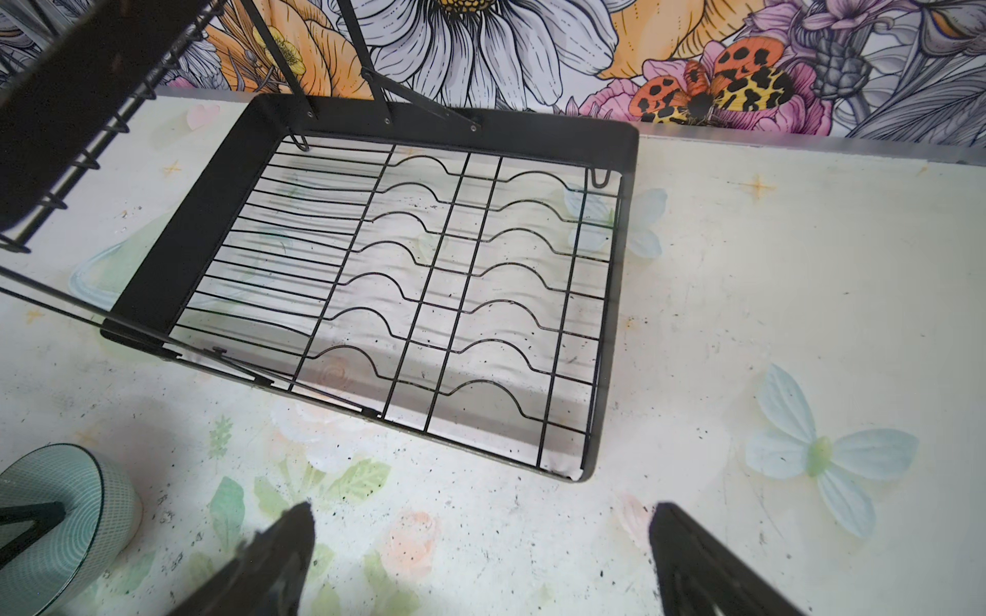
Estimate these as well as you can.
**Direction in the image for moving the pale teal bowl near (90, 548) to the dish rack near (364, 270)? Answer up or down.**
up

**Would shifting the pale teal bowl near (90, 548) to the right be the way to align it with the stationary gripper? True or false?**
true

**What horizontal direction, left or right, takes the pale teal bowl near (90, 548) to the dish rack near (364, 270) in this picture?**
right

